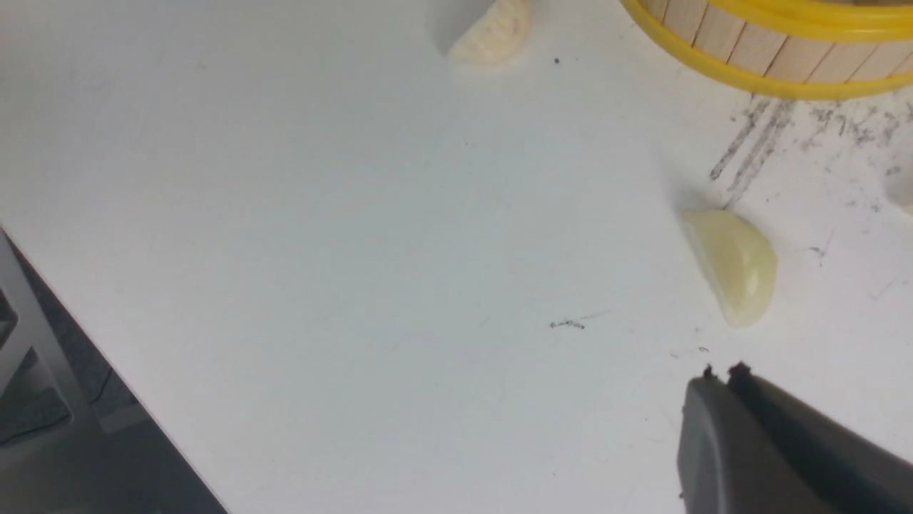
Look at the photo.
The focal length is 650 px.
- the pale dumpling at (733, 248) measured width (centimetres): 3.2
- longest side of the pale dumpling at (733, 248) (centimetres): 5.3
